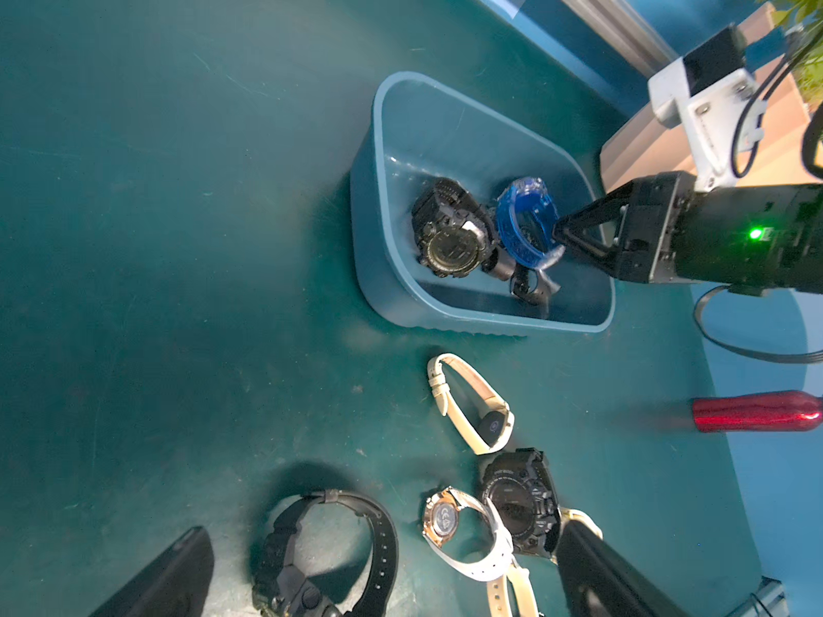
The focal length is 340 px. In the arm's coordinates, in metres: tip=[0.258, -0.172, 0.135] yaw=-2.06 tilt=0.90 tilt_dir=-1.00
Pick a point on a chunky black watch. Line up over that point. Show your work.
Chunky black watch: at (286, 594)
Spot straight below the gripper: (273, 472)
Offset right in the picture ≈ 0.000 m
Offset up in the picture ≈ -0.044 m
Picture right, in the arm's axes = (cos(yaw), sin(yaw)) = (cos(-2.06), sin(-2.06)) = (-0.470, -0.883)
Picture up, in the arm's axes = (-sin(yaw), cos(yaw)) = (0.883, -0.470)
Move = offset right * picture right + offset up * picture up = 0.000 * (-0.470, -0.883) + (-0.044) * (0.883, -0.470) = (-0.039, 0.021) m
Goal = tip + move = (0.258, -0.172) + (-0.039, 0.021) = (0.219, -0.151) m
Distance to move = sqrt((-0.039)^2 + 0.021^2) = 0.044 m
Lined up already (within 0.02 m)? 0.044 >= 0.02, so no
